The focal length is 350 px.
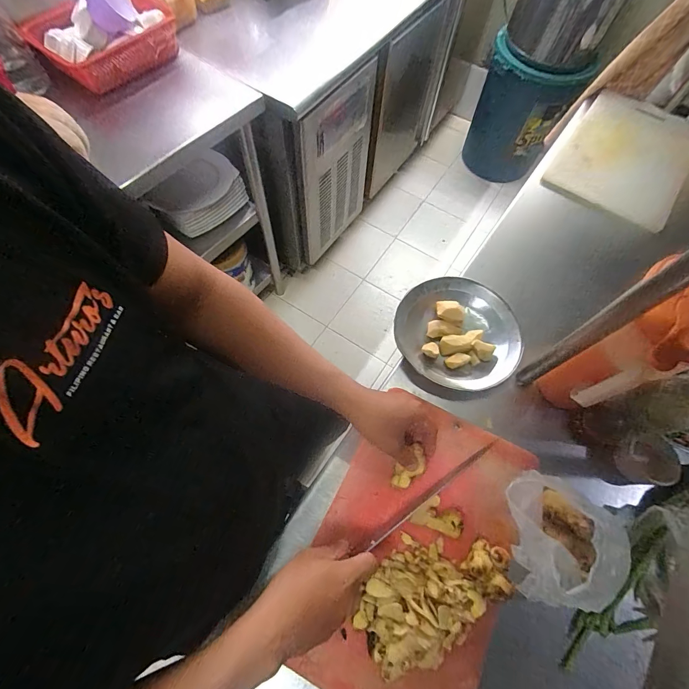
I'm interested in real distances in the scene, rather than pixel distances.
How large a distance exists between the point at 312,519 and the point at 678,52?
1230mm

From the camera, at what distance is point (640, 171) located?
708 millimetres

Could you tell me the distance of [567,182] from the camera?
2.362 ft

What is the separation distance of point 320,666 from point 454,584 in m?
0.18

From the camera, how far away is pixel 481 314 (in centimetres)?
59.0

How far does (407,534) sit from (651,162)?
862 mm

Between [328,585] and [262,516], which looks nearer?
[328,585]

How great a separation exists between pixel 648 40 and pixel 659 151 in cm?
26.7

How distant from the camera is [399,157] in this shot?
63.44 inches

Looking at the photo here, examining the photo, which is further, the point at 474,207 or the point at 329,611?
the point at 474,207

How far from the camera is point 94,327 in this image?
212 mm

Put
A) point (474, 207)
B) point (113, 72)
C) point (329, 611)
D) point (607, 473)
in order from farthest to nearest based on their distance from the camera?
1. point (474, 207)
2. point (113, 72)
3. point (607, 473)
4. point (329, 611)

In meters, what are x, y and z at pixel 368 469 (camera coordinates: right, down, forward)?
(0.033, 0.175, 0.494)

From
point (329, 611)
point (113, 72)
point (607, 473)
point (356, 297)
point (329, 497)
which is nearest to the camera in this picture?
point (329, 611)

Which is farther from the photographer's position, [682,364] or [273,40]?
[273,40]

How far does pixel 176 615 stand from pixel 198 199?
1057 mm

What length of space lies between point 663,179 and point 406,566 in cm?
85.0

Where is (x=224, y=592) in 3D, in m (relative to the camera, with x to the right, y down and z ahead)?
(-0.123, 0.256, 0.364)

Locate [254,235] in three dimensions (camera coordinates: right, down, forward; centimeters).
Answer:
(-29.8, -36.2, 117.2)

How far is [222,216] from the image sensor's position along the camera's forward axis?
1.12 meters

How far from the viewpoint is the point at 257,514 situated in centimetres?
43.0

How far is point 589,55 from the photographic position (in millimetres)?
1439

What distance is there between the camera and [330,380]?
0.41 meters
